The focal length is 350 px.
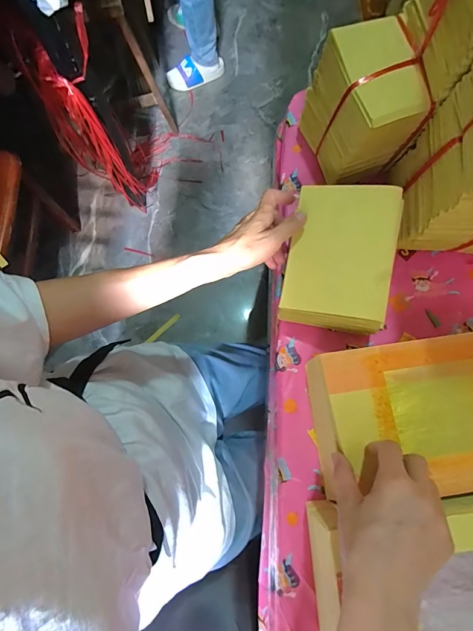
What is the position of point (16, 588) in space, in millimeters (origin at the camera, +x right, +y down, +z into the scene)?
(-110, 137, 174)

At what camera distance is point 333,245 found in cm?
39.9

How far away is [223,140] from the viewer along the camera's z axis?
4.398 feet

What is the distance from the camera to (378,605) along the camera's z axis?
0.238 m

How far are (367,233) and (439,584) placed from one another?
1.119 feet

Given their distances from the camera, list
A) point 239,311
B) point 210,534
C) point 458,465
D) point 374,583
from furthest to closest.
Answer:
point 239,311
point 210,534
point 458,465
point 374,583

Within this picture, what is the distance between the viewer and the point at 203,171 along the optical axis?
1334 millimetres

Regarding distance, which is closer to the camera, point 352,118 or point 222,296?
point 352,118

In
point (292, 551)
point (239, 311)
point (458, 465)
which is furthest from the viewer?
point (239, 311)

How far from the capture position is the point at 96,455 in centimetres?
29.2

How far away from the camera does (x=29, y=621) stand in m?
0.173

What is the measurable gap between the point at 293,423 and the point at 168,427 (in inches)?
8.41

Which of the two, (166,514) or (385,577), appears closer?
(385,577)

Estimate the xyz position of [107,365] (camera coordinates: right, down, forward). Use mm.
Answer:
(-186, 73, 499)

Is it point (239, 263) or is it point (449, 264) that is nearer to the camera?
point (239, 263)

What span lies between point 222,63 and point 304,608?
1674mm

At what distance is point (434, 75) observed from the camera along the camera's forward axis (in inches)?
14.31

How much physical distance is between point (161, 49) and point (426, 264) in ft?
4.867

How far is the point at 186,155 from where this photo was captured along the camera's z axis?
1.340m

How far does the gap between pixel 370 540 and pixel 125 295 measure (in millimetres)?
312

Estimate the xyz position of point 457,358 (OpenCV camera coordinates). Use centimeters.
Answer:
(24.5, 4.7, 38.4)

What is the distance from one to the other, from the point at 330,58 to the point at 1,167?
835 millimetres

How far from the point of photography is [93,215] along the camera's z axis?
1.283 meters
